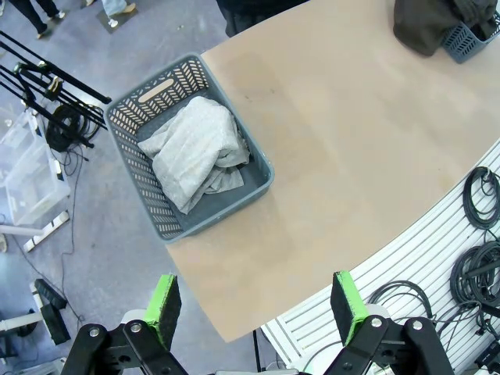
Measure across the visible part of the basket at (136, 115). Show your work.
Physical size ≈ 22.1 cm
Edges: (133, 180), (238, 117)
Apparent size = √((238 - 133)² + (180 - 117)²) = 122 px
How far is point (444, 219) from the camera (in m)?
0.652
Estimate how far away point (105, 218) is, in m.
1.537
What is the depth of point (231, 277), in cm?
55.0
